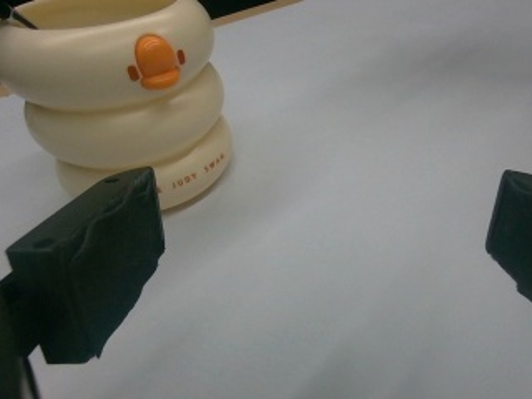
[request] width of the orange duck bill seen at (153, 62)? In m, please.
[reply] About 0.017 meters.
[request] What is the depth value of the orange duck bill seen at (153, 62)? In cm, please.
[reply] About 15.2 centimeters.
